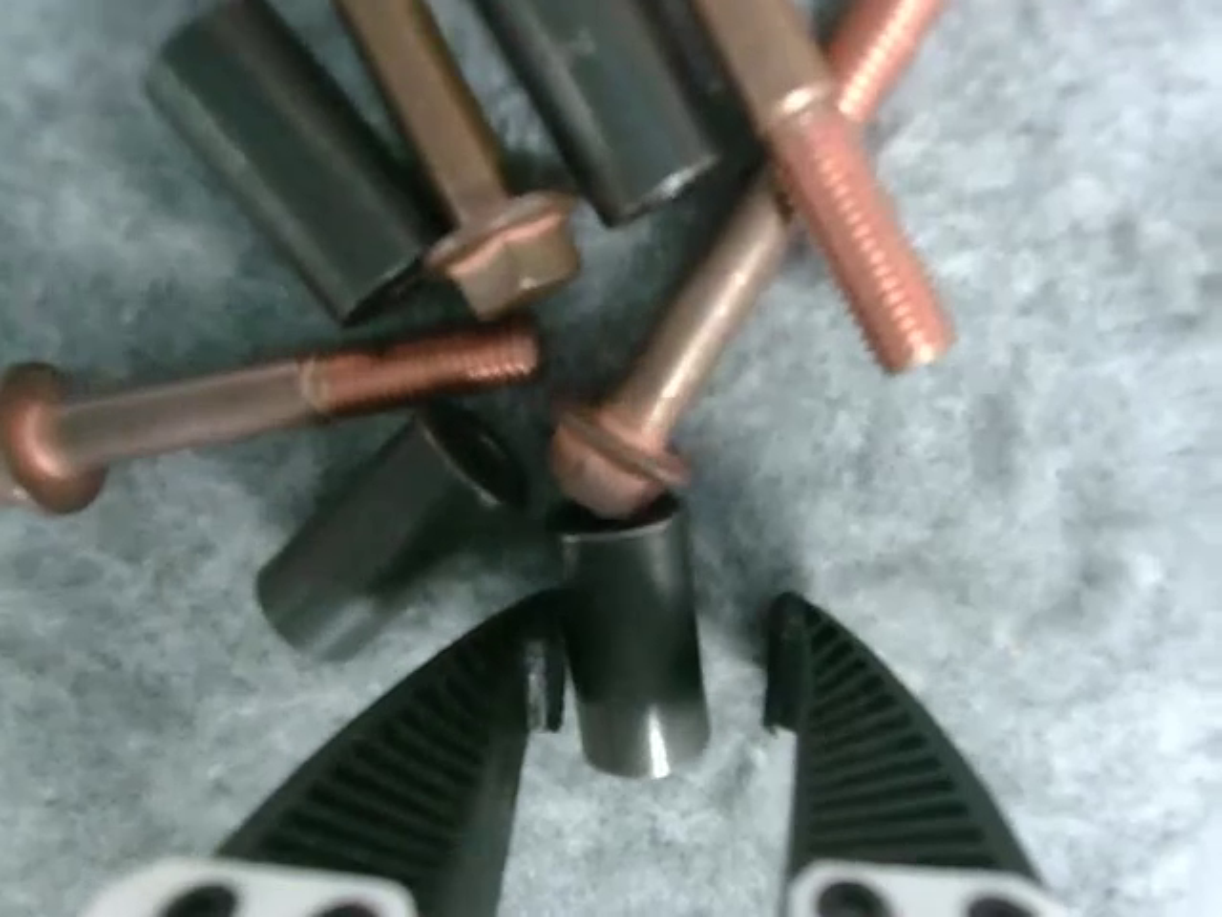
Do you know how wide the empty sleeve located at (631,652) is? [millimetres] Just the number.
16
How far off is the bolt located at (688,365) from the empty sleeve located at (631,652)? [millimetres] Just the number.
35
